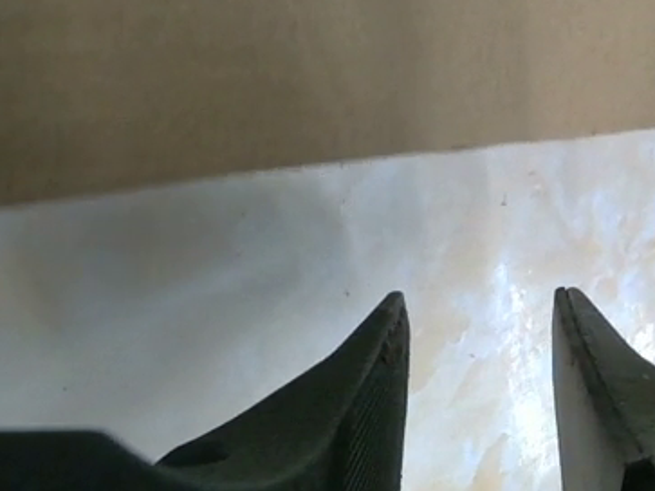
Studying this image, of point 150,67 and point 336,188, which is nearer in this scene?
point 150,67

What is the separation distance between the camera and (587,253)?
21.8 centimetres

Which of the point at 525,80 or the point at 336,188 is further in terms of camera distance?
the point at 525,80

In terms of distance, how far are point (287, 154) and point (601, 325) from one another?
71mm

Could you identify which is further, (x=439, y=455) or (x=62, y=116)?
(x=439, y=455)

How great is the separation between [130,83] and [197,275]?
0.04 m

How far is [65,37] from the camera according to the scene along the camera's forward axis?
0.13 metres

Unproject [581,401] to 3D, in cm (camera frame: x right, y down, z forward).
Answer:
(3.1, 1.9, 9.2)

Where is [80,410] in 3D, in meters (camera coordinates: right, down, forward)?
(-0.042, 0.028, 0.148)

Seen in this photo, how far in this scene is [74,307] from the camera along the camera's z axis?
14.2cm

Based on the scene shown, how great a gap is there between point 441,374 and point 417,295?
25 millimetres

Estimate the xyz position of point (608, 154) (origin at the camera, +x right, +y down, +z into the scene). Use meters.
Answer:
(0.080, -0.026, 0.212)

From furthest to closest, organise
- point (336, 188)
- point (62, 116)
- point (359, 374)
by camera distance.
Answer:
point (336, 188), point (62, 116), point (359, 374)

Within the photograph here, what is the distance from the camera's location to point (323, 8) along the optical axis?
0.15 metres

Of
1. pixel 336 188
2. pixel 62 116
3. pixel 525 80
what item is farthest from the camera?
pixel 525 80

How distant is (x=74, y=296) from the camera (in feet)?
0.46

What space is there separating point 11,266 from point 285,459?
0.07 m

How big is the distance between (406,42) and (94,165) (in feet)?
0.22

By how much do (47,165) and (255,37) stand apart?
0.04 meters

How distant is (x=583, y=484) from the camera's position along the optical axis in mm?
93

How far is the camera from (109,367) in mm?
148

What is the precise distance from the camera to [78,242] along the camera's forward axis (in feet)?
0.46

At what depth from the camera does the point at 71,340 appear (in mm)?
143
